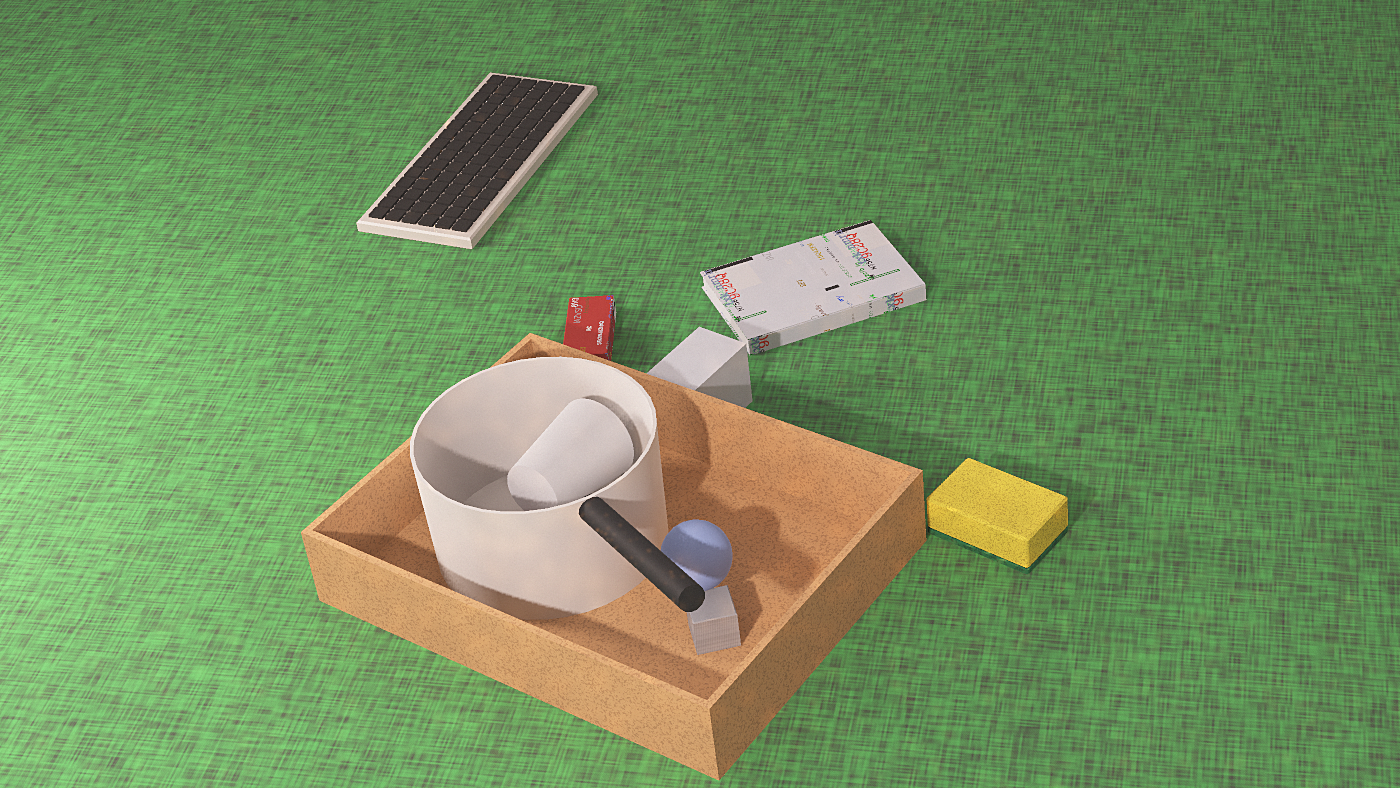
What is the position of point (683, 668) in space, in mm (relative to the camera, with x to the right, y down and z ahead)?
(-13, 213, 1797)

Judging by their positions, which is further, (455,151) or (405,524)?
(455,151)

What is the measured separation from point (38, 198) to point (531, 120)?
528 mm

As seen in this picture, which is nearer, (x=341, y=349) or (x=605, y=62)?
(x=341, y=349)

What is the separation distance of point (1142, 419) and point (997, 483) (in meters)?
0.18

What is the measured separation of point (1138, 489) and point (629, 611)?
1.420 feet

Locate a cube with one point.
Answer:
[715, 622]

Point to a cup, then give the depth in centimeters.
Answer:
(572, 457), 187.6 centimeters

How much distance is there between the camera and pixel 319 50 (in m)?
2.65

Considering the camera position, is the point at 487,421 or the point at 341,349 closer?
the point at 487,421

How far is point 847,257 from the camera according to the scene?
2185 millimetres

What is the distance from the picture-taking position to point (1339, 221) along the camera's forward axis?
2183mm

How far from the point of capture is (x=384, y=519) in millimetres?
1936

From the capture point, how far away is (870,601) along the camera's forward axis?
1.83 meters

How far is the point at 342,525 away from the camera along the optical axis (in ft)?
6.20

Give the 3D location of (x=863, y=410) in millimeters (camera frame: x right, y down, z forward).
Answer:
(143, 14, 2031)

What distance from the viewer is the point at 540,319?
7.175 ft

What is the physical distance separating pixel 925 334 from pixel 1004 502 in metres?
0.29

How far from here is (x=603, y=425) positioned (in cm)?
190.0
